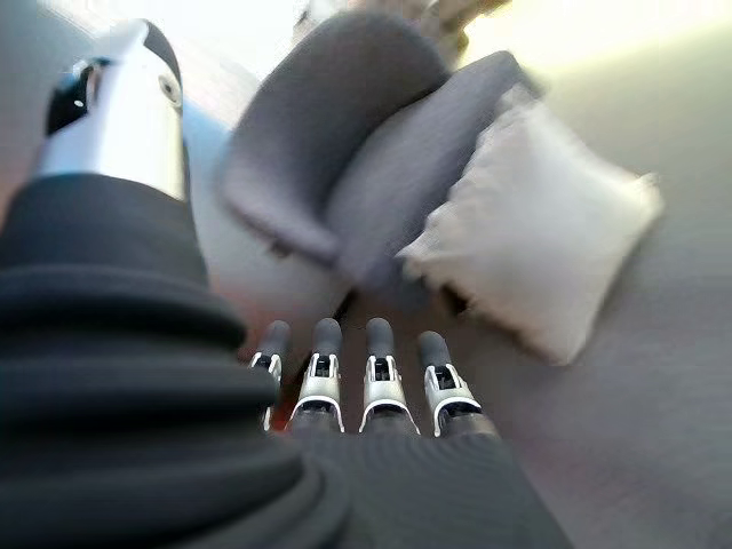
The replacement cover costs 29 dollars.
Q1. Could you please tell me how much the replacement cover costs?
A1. 29 dollars

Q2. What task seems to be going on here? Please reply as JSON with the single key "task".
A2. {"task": "reaching towards or handling a white cushion"}

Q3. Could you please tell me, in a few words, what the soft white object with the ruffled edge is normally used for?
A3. Resting against or decorating seats

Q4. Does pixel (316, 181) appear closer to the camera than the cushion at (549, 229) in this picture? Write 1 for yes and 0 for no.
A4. 0

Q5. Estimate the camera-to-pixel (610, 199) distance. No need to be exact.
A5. 64cm

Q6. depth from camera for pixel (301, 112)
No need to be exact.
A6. 120cm

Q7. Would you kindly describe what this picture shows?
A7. A blurry close-up view shows a robotic hand with black fingertips and silver finger joints in front of curved grey padded shapes and a white cushion with a ruffled edge.

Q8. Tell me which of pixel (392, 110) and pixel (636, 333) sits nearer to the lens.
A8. pixel (636, 333)

